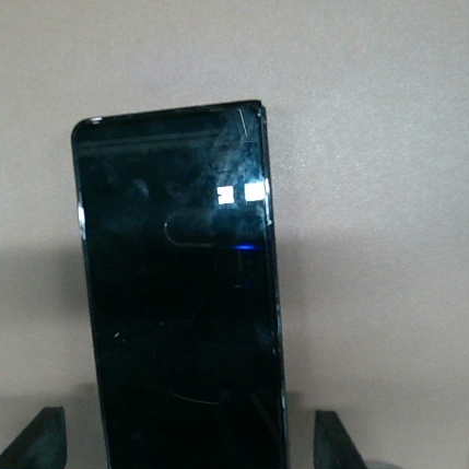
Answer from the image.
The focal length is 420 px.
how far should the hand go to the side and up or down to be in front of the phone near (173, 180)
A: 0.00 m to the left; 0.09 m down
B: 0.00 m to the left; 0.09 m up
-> B
